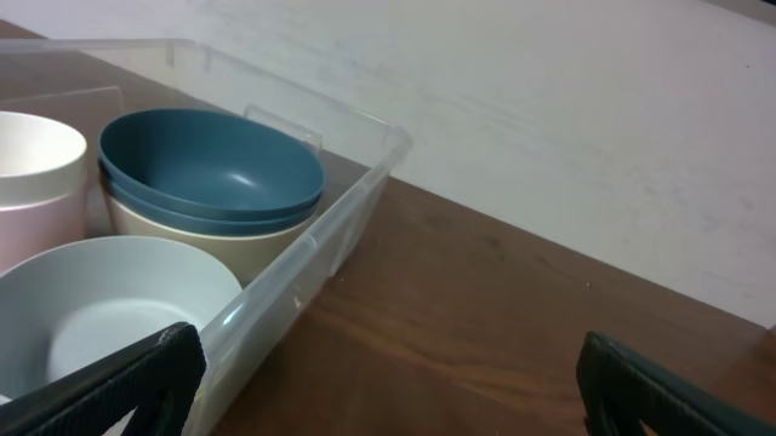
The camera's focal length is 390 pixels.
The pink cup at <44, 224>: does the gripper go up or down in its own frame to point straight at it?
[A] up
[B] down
[B]

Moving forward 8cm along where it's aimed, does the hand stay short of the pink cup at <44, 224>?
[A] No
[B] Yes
[B]

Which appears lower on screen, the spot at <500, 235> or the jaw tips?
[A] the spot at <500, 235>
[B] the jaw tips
[B]

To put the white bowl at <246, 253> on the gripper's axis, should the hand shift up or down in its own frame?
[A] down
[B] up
[A]

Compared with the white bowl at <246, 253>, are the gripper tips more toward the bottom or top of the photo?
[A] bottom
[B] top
[A]

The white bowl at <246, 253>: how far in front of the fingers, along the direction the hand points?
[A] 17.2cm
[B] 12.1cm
[A]

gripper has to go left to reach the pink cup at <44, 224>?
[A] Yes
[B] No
[A]

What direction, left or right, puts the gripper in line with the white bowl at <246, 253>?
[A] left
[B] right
[A]

